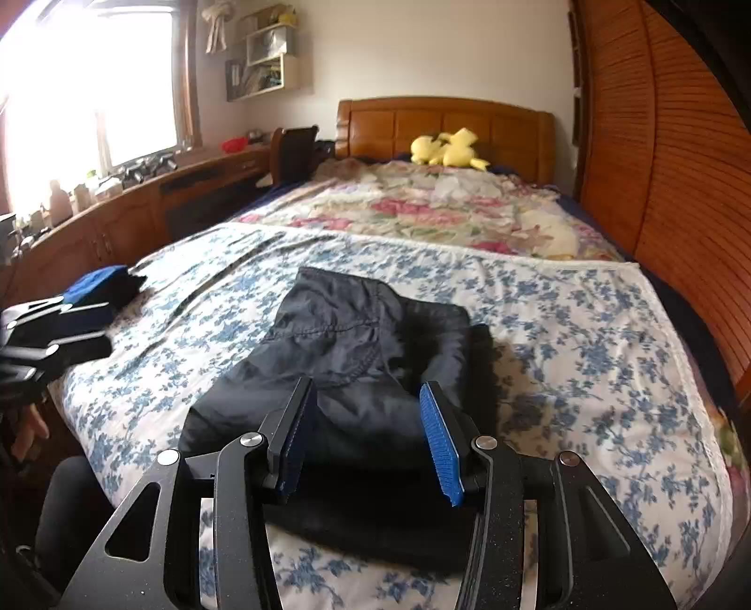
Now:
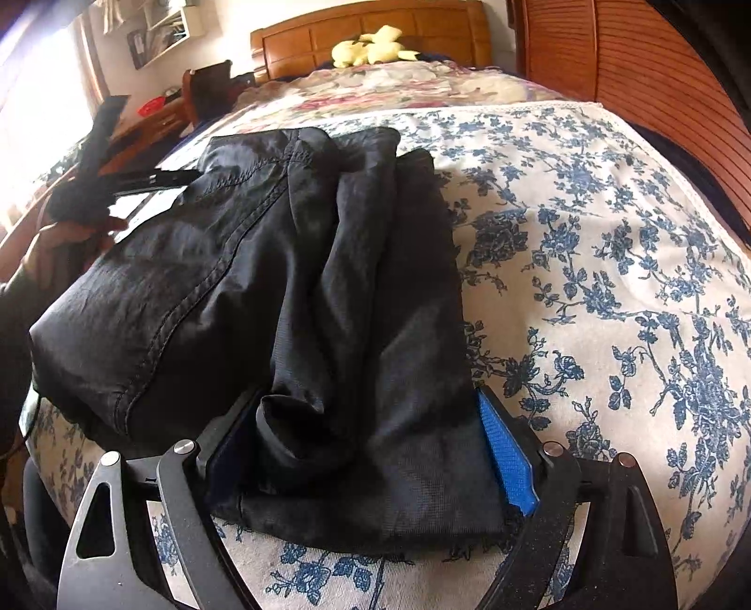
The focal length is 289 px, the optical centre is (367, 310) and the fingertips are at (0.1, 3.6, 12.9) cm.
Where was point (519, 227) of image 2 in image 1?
[539, 409]
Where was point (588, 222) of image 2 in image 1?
[586, 407]
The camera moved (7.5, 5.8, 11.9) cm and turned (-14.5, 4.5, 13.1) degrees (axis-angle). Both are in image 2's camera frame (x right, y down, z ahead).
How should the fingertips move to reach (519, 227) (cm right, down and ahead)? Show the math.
Match in image 1: (539, 409)
Lens distortion: too large to triangulate
Estimated depth ≈ 19.1 cm
Right of the camera ≈ 11.5 cm
Down from the camera ≈ -6.3 cm
Offset = (right, down, depth) − fingertips = (11.5, -6.3, 19.1) − (0.1, 3.6, 12.9) = (11.4, -9.9, 6.2) cm
Between the fingers? no
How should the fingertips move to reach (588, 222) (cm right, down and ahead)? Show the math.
Match in image 1: (586, 407)
Lens distortion: too large to triangulate
Estimated depth ≈ 17.6 cm
Right of the camera ≈ 17.9 cm
Down from the camera ≈ -7.2 cm
Offset = (right, down, depth) − fingertips = (17.9, -7.2, 17.6) − (0.1, 3.6, 12.9) = (17.8, -10.8, 4.7) cm
Between the fingers? no
